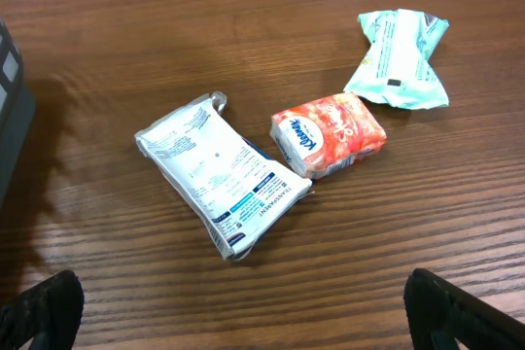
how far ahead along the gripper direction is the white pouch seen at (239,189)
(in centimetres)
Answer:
approx. 11.6 centimetres
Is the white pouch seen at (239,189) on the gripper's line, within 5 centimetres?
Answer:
yes
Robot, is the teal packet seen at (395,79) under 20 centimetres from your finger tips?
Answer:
no
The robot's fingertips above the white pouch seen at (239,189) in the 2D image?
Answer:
no
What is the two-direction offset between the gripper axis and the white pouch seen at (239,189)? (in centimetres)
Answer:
left 0.4 centimetres and down 2.9 centimetres
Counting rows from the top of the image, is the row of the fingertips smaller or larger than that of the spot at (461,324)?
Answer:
smaller
